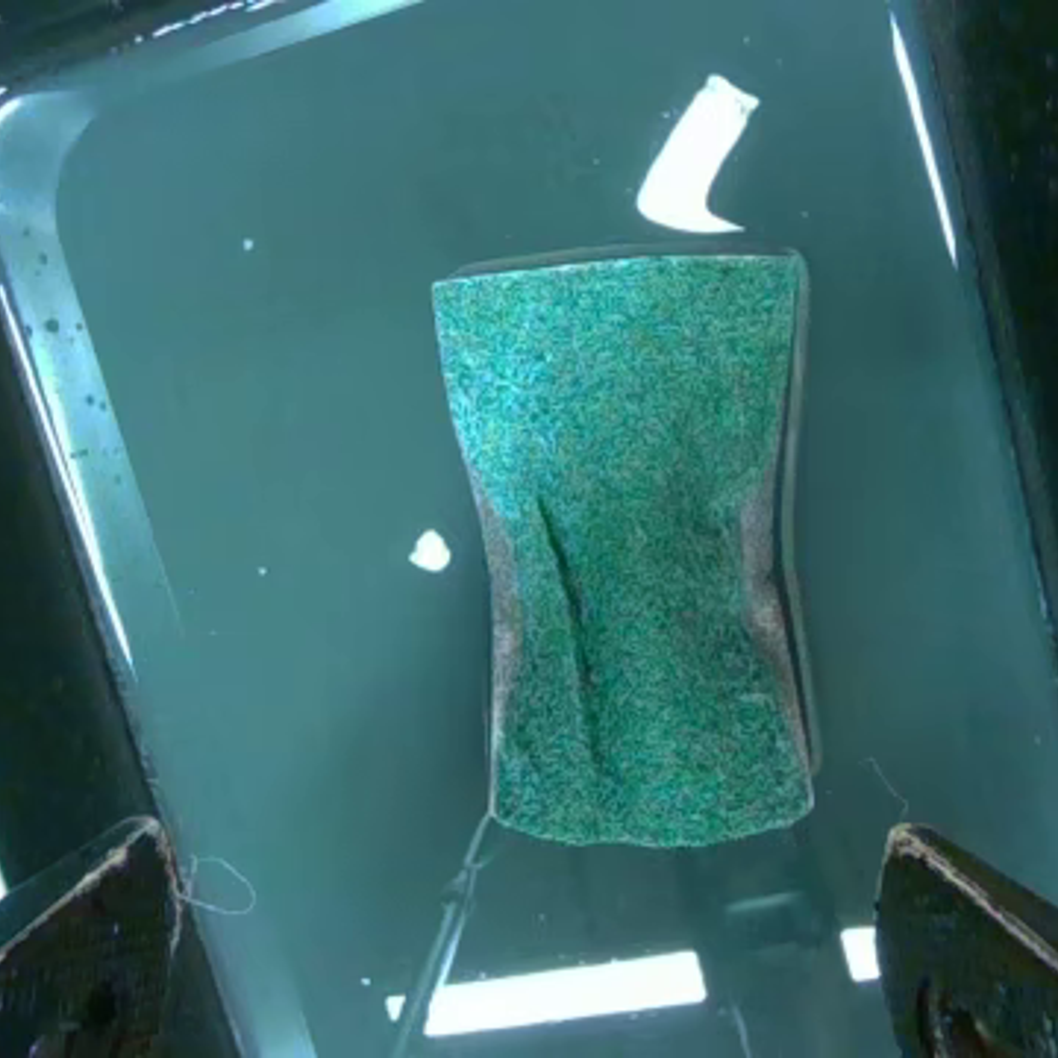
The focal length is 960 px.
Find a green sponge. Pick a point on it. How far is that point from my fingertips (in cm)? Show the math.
Where the fingertips would meet: at (518, 875), depth ≈ 9.5 cm
Green sponge: at (624, 354), depth ≈ 14.2 cm
Forward = object depth − fingertip depth = 14.2 − 9.5 = 4.7 cm
Right of the fingertips ≈ 1.6 cm
Down from the fingertips ≈ -6.0 cm
Straight-line distance = √(forward² + right² + down²) = √(4.7² + 1.6² + (-6.0)²) = 7.8 cm
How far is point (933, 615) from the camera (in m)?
0.166
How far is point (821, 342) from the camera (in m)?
0.162
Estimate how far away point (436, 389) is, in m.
0.172
